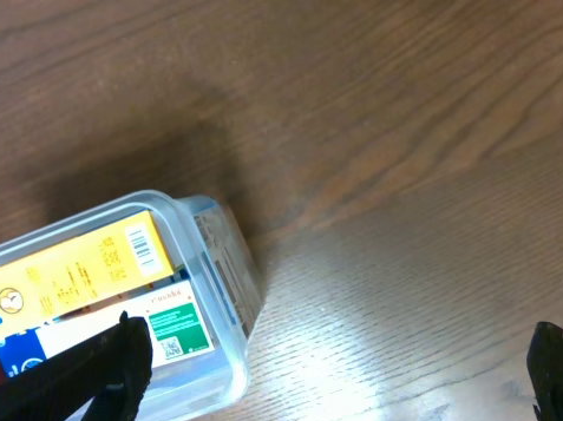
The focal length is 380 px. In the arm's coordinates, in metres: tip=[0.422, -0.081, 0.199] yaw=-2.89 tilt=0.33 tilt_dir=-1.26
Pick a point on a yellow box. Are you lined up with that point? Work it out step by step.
Yellow box: pixel (112, 260)
Spot straight below the gripper: (345, 228)
Gap right in the image ≈ -0.133 m
Gap up in the image ≈ -0.007 m
Image right, in the arm's axes = (cos(yaw), sin(yaw)) = (cos(-2.89), sin(-2.89)) = (-0.969, -0.249)
Image up, in the arm's axes = (-sin(yaw), cos(yaw)) = (0.249, -0.969)
Move = gap right * image right + gap up * image up = -0.133 * (-0.969, -0.249) + (-0.007) * (0.249, -0.969) = (0.127, 0.040) m
New position = tip + move = (0.422, -0.081) + (0.127, 0.040) = (0.549, -0.041) m
Distance to move = sqrt(0.127^2 + 0.040^2) = 0.133 m
Lined up (within 0.02 m)? 0.133 >= 0.02, so no
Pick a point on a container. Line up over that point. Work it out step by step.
Container: pixel (198, 383)
Spot straight below the gripper: (345, 228)
Gap right in the image ≈ -0.098 m
Gap up in the image ≈ -0.099 m
Image right, in the arm's axes = (cos(yaw), sin(yaw)) = (cos(-2.89), sin(-2.89)) = (-0.969, -0.249)
Image up, in the arm's axes = (-sin(yaw), cos(yaw)) = (0.249, -0.969)
Move = gap right * image right + gap up * image up = -0.098 * (-0.969, -0.249) + (-0.099) * (0.249, -0.969) = (0.070, 0.120) m
New position = tip + move = (0.422, -0.081) + (0.070, 0.120) = (0.492, 0.039) m
Distance to move = sqrt(0.070^2 + 0.120^2) = 0.139 m
Lined up already (within 0.02 m)? 0.139 >= 0.02, so no
